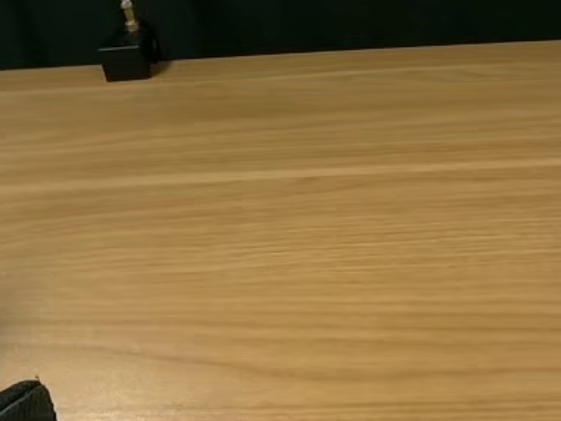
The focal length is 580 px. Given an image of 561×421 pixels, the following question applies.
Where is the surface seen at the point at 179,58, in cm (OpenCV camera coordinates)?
(-12.7, -19.4, 73.9)

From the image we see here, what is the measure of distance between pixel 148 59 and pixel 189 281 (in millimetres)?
327

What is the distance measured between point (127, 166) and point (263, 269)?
0.562 ft

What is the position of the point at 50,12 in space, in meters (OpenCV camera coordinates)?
(-0.281, -0.244, 0.723)

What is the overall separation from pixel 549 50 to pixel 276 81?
27.4 centimetres

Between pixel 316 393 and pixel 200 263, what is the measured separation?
11.9 centimetres

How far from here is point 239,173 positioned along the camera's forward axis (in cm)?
42.9

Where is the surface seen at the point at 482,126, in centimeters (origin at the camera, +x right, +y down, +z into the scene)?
(16.1, -6.7, 44.5)

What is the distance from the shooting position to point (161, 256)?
362 millimetres

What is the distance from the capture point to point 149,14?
27.94 inches

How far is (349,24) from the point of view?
2.218 ft

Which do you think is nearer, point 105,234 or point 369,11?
point 105,234

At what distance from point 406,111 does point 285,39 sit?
27.6cm

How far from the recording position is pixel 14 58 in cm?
76.6

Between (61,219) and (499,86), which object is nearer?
(61,219)

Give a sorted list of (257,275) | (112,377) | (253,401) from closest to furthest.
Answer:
(253,401)
(112,377)
(257,275)

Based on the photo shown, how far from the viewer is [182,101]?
1.764ft

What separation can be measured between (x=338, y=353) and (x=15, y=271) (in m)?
0.212

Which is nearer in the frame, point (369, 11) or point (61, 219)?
point (61, 219)

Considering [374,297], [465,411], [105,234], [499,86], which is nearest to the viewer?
[465,411]

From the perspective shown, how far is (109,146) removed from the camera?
19.00 inches

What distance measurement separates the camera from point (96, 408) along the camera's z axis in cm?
27.7

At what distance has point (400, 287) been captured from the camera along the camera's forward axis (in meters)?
0.315
